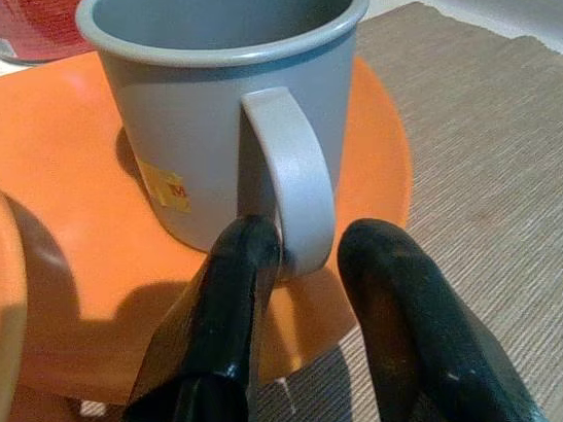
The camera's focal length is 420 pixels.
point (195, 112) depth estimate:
10.4 cm.
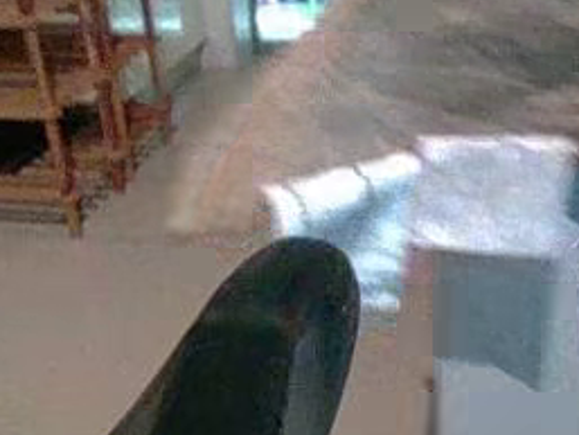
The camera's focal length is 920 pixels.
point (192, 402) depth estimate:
7.0 cm.
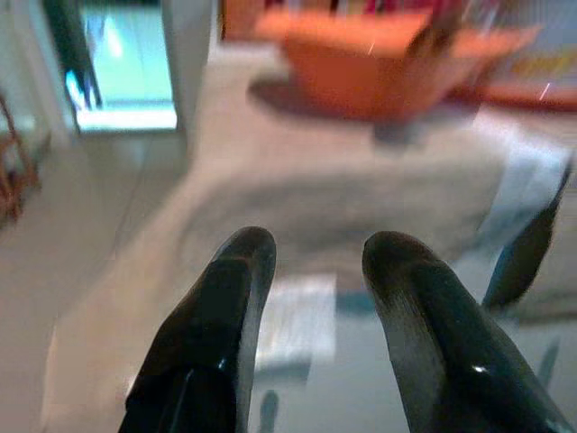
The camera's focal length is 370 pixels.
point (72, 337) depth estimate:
19.0 cm.
